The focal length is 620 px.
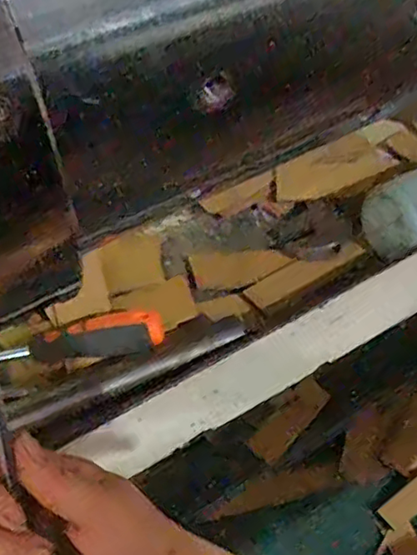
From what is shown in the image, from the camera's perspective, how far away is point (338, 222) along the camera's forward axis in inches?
23.75

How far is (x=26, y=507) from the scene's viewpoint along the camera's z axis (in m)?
0.277

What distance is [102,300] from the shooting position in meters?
0.534

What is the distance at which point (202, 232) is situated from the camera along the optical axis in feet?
2.080

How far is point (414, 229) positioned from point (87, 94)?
36.3 centimetres

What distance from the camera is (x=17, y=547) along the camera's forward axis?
273 mm

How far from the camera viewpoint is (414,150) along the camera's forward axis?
0.713m

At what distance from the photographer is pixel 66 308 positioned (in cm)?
52.9

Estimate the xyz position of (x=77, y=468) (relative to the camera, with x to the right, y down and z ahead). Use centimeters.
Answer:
(-6.5, 9.5, 29.5)

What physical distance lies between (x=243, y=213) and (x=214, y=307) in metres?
0.126

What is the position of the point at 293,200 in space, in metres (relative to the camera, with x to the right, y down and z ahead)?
(0.083, -0.072, 0.620)

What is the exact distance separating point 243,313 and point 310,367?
4.05 inches

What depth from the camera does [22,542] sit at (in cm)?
27.3

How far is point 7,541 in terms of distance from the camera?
0.272 m

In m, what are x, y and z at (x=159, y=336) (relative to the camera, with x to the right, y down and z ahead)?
(-0.038, 0.047, 0.482)
